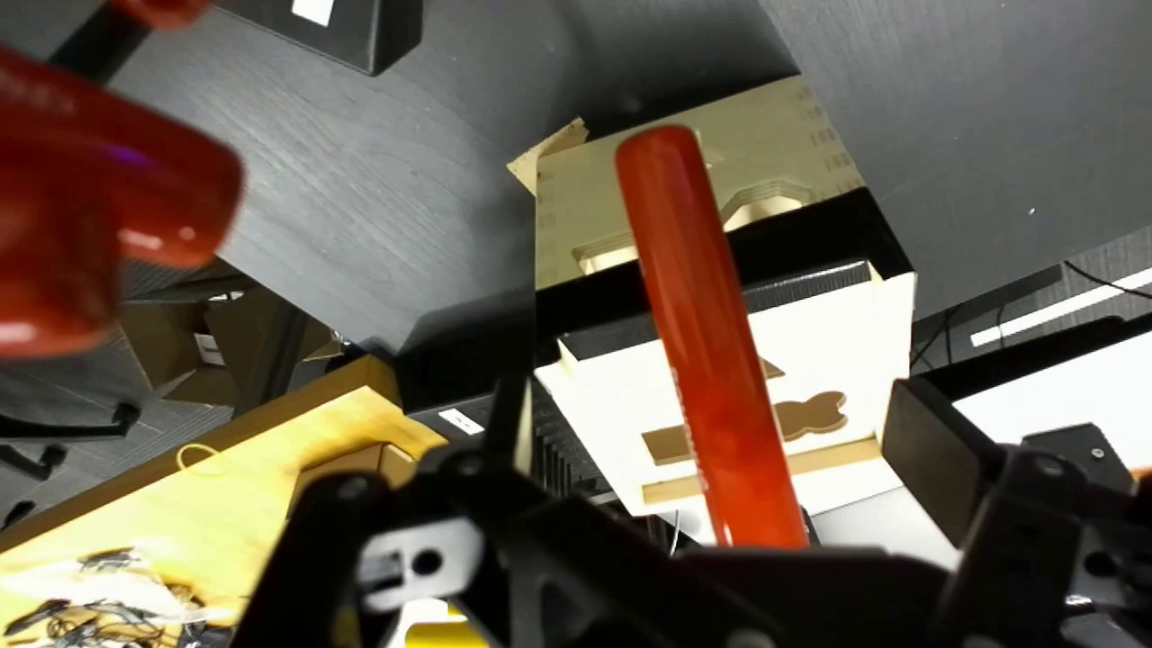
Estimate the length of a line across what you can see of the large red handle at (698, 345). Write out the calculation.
True span: about 1.8 cm
Edges: (666, 354), (750, 331)
Span in the image = sqrt((750 - 666)^2 + (354 - 331)^2) = 87 px
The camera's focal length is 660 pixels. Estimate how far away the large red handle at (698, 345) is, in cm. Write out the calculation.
Depth = focal length * true span / span in the image = 660 * 1.8 / 87 = 13.7 cm
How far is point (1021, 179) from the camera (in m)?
0.382
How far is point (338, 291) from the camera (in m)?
0.425
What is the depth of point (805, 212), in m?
0.262
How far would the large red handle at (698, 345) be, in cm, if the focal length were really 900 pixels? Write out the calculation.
Depth = focal length * true span / span in the image = 900 * 1.8 / 87 = 18.6 cm
